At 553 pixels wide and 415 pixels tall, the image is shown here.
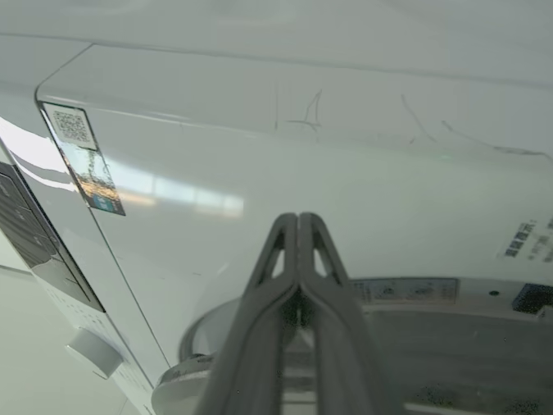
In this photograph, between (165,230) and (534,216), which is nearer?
(534,216)

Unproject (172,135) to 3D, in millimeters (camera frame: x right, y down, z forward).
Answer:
(-44, -31, 172)

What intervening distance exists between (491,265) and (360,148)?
0.268 feet

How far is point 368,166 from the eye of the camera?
6.19 inches

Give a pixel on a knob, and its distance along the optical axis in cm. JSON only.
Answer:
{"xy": [96, 353], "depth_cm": 38.7}

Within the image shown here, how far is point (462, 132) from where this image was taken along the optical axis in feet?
0.472

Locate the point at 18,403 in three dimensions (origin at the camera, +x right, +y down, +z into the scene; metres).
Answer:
(-0.850, 0.647, 1.343)

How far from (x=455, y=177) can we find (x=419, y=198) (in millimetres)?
17

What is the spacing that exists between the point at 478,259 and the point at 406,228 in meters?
0.035

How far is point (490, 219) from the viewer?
0.517 feet

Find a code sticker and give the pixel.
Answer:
(83, 156)

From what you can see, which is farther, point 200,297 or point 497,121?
point 200,297

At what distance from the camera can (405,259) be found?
0.185 meters

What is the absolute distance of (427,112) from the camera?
0.151m

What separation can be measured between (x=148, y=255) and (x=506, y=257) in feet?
0.633

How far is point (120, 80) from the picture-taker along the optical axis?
0.184m

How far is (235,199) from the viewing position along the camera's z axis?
18.9 centimetres

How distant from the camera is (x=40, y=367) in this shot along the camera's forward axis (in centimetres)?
143.5

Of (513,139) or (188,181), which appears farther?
(188,181)
